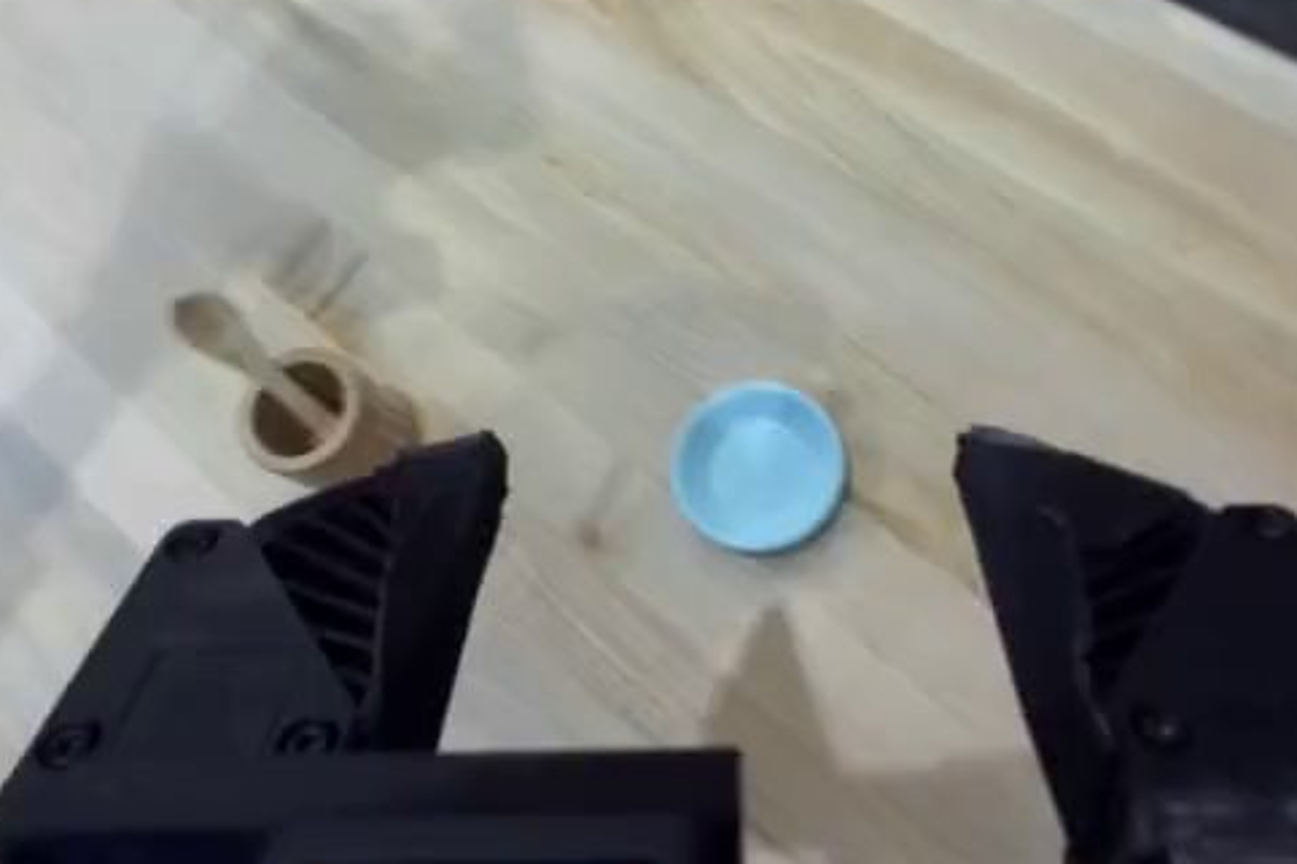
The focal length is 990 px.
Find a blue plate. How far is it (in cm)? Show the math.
Position in the image: (757, 466)
Edges: (671, 468), (848, 468)
Apparent span = 848 - 671 = 177 px
Real span: about 8.1 cm
Distance from the camera = focal length * real span / apparent span = 990 * 8.1 / 177 = 45.3 cm
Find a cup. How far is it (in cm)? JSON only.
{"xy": [305, 413], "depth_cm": 45.4}
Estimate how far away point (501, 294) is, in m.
0.507
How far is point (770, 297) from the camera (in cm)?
48.6
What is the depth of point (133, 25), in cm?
60.5
